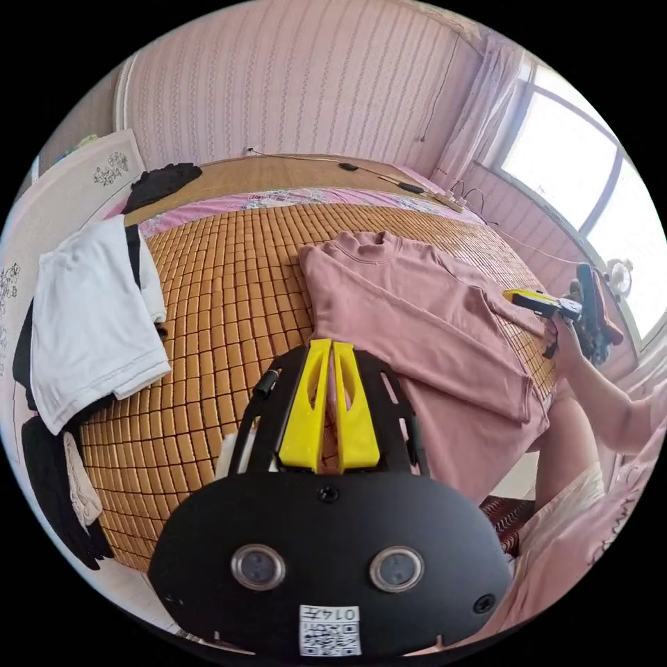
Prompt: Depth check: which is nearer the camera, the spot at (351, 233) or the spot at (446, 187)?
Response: The spot at (351, 233)

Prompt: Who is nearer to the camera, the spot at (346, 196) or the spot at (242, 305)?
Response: The spot at (242, 305)

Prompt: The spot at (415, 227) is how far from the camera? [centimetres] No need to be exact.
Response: ~58 cm

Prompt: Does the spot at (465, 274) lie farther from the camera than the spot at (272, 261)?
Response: Yes

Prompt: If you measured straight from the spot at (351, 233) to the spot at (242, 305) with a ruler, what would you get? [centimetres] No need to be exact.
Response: ~34 cm

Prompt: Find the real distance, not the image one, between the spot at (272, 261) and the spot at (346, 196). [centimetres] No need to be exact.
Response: ~49 cm

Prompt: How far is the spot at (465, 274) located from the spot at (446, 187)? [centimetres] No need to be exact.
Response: ~162 cm

